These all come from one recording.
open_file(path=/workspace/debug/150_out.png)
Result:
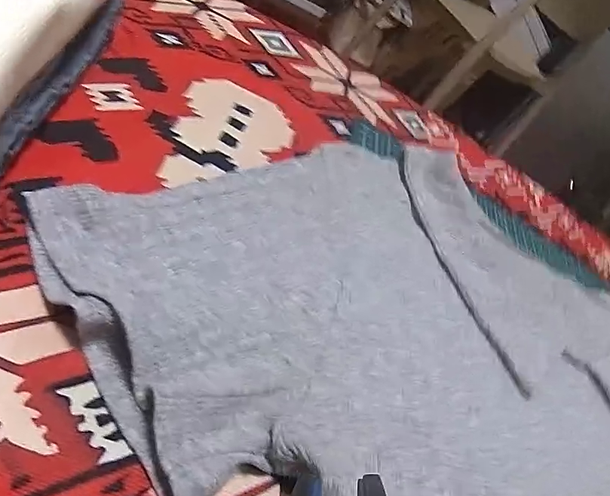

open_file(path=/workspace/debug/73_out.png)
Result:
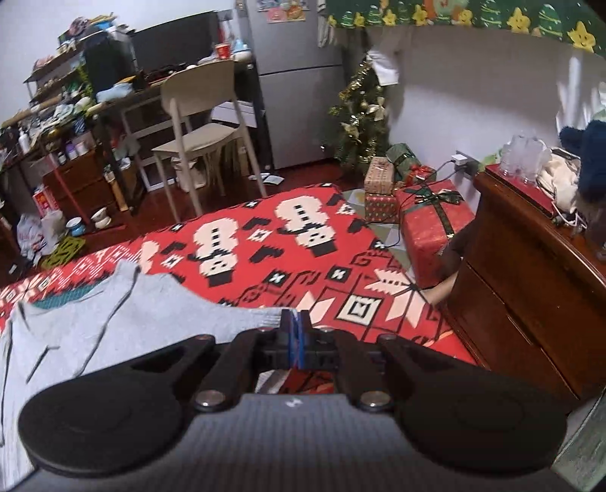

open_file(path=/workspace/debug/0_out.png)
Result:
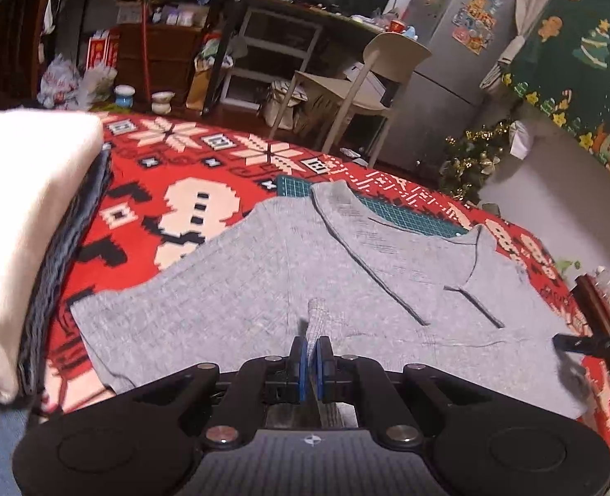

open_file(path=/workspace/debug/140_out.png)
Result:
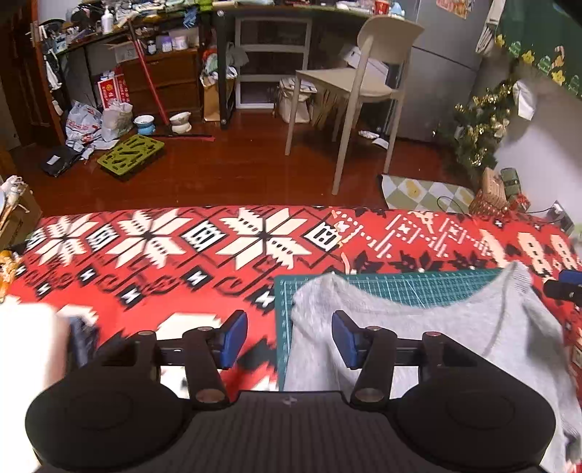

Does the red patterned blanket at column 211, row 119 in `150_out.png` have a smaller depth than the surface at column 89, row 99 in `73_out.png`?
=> yes
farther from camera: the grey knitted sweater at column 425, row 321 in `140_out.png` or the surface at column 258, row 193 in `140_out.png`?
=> surface at column 258, row 193 in `140_out.png`
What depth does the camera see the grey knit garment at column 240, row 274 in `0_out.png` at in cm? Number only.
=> 21.4
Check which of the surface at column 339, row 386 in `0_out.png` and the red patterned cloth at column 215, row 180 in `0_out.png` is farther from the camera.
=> red patterned cloth at column 215, row 180 in `0_out.png`
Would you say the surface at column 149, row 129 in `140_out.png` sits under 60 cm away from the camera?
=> no
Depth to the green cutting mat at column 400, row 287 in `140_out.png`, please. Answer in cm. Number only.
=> 25.2
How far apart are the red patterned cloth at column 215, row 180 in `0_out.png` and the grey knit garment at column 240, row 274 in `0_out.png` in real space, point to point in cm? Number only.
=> 12.5
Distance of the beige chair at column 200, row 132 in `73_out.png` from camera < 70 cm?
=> no
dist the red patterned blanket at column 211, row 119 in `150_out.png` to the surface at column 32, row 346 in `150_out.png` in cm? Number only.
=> 17.4
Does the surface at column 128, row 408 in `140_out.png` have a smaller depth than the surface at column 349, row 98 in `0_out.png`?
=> yes
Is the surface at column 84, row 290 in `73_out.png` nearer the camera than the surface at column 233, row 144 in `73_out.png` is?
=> yes
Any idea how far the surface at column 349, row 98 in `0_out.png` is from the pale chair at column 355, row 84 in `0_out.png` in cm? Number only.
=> 5.5
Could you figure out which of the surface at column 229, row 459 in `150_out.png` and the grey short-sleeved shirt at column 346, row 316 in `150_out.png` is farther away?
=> grey short-sleeved shirt at column 346, row 316 in `150_out.png`
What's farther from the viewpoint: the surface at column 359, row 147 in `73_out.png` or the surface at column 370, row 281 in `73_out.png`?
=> surface at column 359, row 147 in `73_out.png`
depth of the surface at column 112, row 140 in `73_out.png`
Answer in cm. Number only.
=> 143.3
